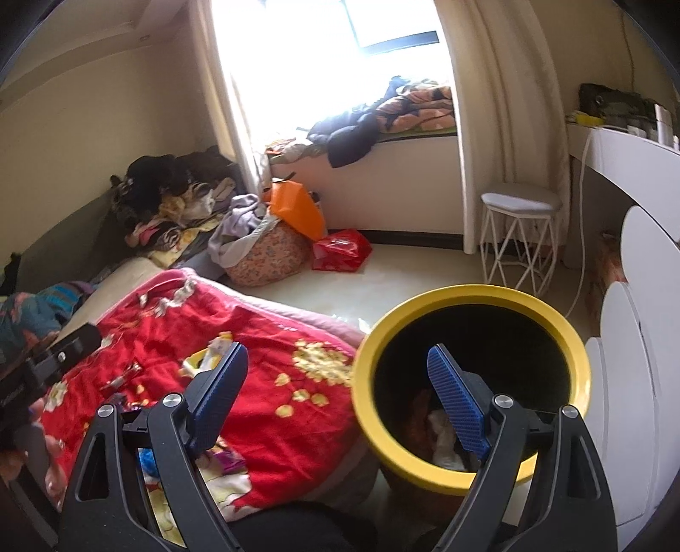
Query: Which of these is closer to the viewer: the surface at (324, 258) or the surface at (165, 371)? Answer in a sentence.
Result: For the surface at (324, 258) versus the surface at (165, 371), closer to the camera is the surface at (165, 371).
Query: What distance separates the surface at (165, 371) from the surface at (123, 305), in m? Answer in a sentence.
Result: The straight-line distance between the surface at (165, 371) and the surface at (123, 305) is 0.552 metres.
Query: Which one is more in the foreground, the surface at (432, 132) or the surface at (322, 355)? Answer in a sentence.
Result: Of the surface at (432, 132) and the surface at (322, 355), the camera is closer to the surface at (322, 355).
Query: Check whether the surface at (123, 305) lies at a greater depth than the surface at (352, 177). Yes or no?
Result: No.
Query: Please compute the straight-line distance between the surface at (432, 132) and the surface at (352, 177). In m, please. Answer in a sentence.
Result: The actual distance between the surface at (432, 132) and the surface at (352, 177) is close to 0.566 metres.
Query: In three-dimensional space, how far apart are the surface at (322, 355) and the surface at (194, 89), in m? Answer in a sentence.
Result: The distance separating the surface at (322, 355) and the surface at (194, 89) is roughly 2.781 metres.
Query: Find out if the surface at (194, 89) is farther than 4 metres from the camera
Yes or no?
Result: No.
